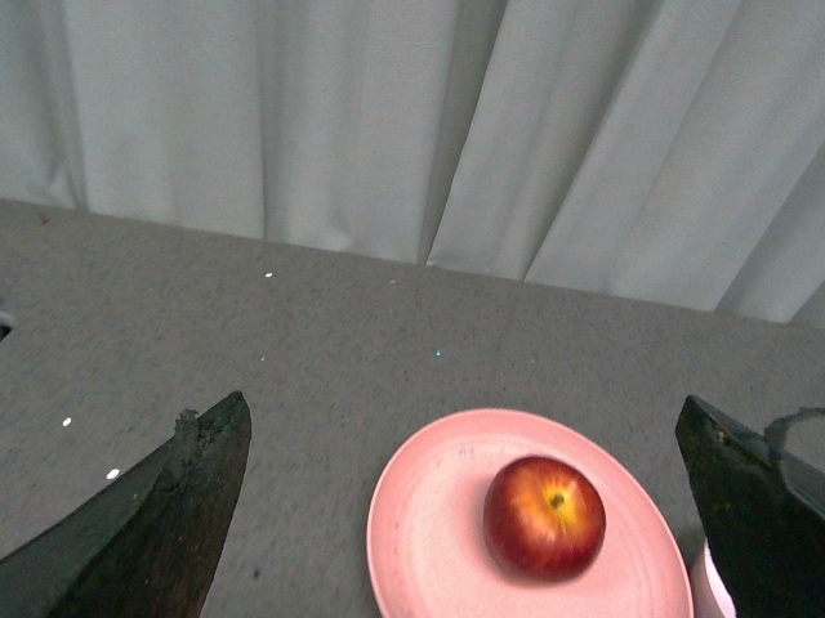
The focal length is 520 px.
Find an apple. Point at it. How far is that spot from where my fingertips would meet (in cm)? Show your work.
Where the fingertips would meet: pixel (463, 410), depth: about 10.2 cm
Apple: pixel (545, 522), depth: about 31.9 cm
Ahead = object depth - fingertip depth = 31.9 - 10.2 = 21.7 cm
Right of the fingertips: about 7.3 cm
Down from the fingertips: about 11.0 cm
Total distance = sqrt(ahead^2 + right^2 + down^2) = sqrt(21.7^2 + 7.3^2 + 11.0^2) = 25.4 cm
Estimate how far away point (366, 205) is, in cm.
59.9
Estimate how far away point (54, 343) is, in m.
0.460
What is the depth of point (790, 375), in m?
0.609
